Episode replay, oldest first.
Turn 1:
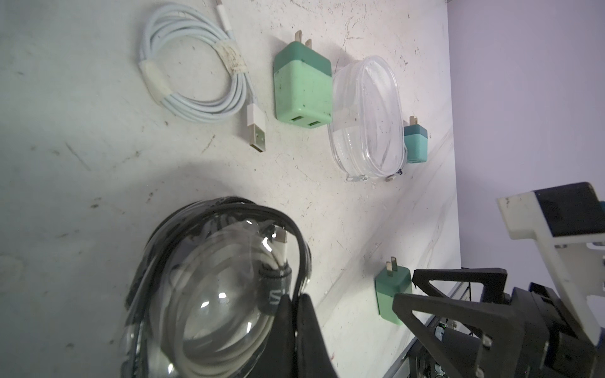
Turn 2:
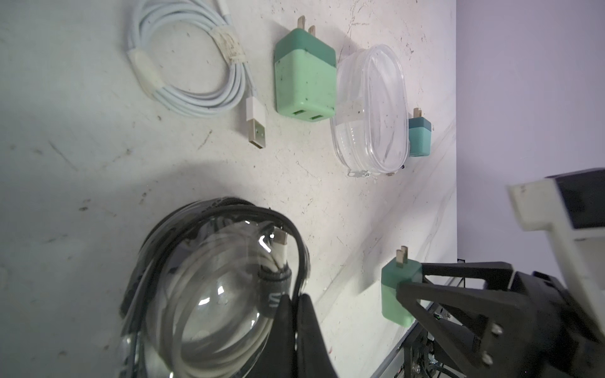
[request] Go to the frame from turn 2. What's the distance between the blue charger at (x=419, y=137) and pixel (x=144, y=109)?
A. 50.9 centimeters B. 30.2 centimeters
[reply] B. 30.2 centimeters
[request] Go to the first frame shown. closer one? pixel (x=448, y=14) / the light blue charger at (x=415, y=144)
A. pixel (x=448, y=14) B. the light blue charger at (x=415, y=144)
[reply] B. the light blue charger at (x=415, y=144)
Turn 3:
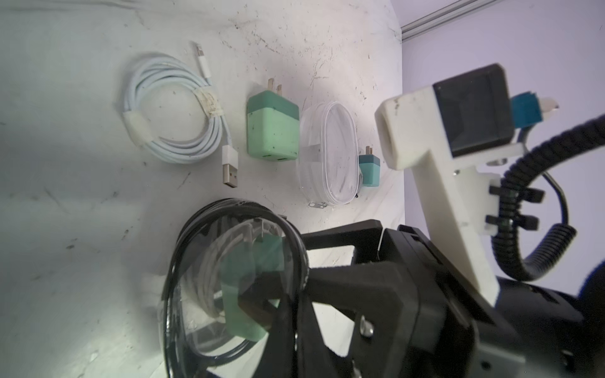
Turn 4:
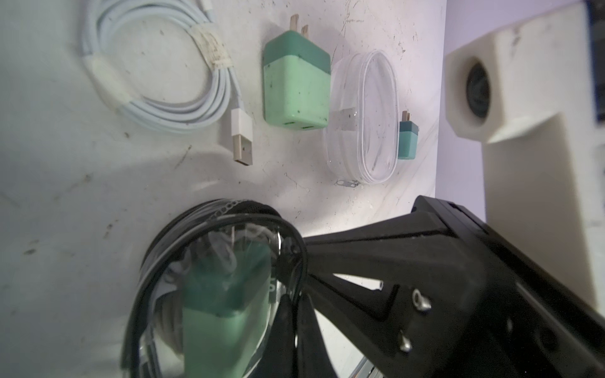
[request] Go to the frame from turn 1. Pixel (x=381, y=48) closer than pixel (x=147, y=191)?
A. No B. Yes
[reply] A. No
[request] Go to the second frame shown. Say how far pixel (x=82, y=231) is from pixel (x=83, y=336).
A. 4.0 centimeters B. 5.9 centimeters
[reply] A. 4.0 centimeters
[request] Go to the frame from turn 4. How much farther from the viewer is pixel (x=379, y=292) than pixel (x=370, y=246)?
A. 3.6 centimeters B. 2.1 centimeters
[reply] B. 2.1 centimeters
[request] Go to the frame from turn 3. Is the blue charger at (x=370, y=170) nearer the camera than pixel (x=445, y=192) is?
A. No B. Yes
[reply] A. No
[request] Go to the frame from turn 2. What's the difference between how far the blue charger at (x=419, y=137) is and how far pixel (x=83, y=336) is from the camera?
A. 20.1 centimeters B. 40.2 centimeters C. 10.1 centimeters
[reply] A. 20.1 centimeters
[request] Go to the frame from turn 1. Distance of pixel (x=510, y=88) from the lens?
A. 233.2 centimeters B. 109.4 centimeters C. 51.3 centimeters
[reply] C. 51.3 centimeters
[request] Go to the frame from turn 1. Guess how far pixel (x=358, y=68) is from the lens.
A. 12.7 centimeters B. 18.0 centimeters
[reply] B. 18.0 centimeters
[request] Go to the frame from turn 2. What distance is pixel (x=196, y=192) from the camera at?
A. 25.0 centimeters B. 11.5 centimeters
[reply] B. 11.5 centimeters
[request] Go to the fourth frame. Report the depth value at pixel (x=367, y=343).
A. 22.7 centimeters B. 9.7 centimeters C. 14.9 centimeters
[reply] B. 9.7 centimeters
